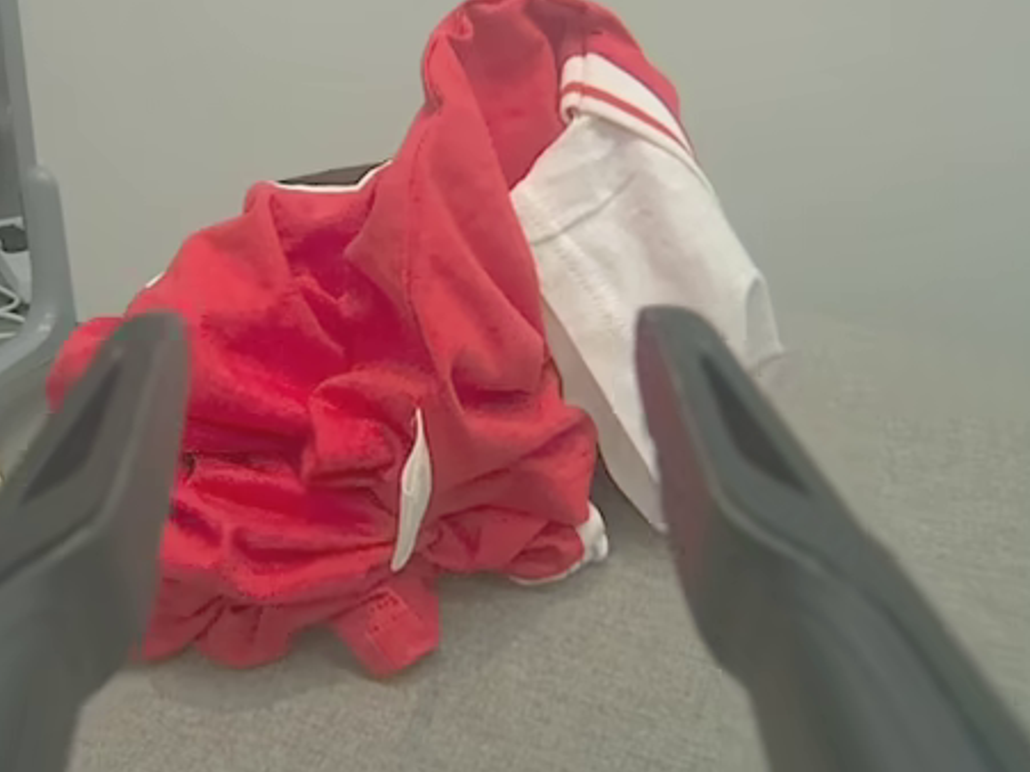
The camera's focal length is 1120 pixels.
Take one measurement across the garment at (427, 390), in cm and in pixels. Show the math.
Actual size ~ 14.5 cm
Endpoints: (254, 189), (577, 565)
Apparent size = sqrt((577 - 254)**2 + (565 - 189)**2) = 496 px
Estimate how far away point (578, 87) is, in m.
0.323
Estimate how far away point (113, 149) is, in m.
1.059
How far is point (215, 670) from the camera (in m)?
0.304
